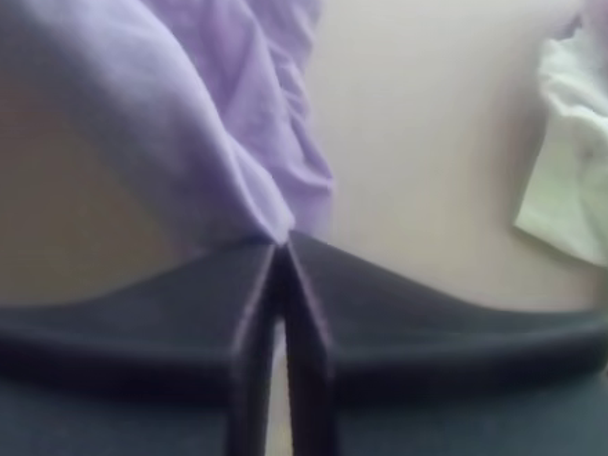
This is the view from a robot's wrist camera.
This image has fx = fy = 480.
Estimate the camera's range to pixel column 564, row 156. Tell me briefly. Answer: Its depth is about 33.7cm.
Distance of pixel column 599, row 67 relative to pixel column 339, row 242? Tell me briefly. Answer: Just about 26.2cm.
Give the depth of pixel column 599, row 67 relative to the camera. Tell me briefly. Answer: Around 32.8cm.
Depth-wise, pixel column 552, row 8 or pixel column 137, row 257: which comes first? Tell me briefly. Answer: Pixel column 137, row 257 is nearer the lens.
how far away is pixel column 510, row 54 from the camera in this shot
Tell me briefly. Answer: The depth is 37.9cm.
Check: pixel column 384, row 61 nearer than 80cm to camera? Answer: Yes
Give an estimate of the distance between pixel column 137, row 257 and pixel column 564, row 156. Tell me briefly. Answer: About 33.3cm apart.
